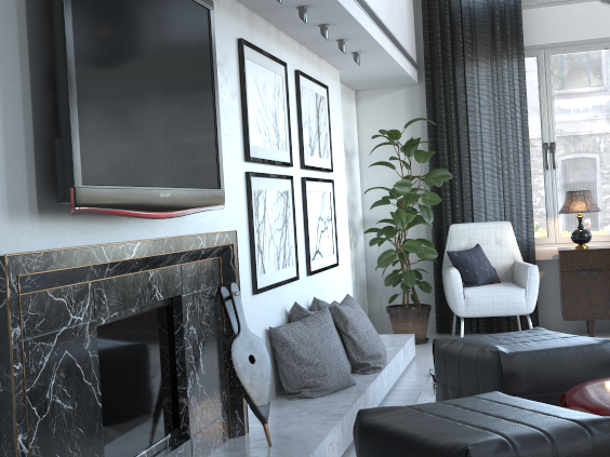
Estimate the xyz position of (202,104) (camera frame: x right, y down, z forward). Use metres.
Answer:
(-0.34, -0.41, 3.17)

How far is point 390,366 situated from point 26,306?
10.7ft

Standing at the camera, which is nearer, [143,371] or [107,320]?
[107,320]

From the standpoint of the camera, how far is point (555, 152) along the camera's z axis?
7.16 metres

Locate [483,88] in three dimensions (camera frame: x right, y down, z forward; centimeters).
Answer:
(129, -102, 713)

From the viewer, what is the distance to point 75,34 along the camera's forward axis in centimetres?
227

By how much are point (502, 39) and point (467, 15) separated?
1.00 ft

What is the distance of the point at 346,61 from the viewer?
595 centimetres

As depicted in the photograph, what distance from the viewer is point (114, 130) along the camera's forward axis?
2.46m

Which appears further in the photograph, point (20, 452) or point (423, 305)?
point (423, 305)

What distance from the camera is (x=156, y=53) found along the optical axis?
2779mm

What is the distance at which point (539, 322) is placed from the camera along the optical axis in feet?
23.7

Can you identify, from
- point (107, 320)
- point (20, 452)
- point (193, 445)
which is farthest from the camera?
point (193, 445)

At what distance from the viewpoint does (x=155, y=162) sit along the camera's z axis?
8.94ft

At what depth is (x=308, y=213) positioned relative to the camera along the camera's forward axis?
16.8 ft

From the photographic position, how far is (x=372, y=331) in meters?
4.98

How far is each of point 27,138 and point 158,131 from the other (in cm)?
58

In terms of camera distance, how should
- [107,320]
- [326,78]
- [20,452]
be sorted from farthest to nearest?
[326,78]
[107,320]
[20,452]

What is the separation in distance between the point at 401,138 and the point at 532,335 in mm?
3318

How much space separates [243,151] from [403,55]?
9.03ft

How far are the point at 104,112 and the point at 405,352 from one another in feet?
12.0

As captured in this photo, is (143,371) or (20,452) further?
(143,371)

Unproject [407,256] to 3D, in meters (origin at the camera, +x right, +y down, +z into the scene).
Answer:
(0.71, 0.20, 6.81)
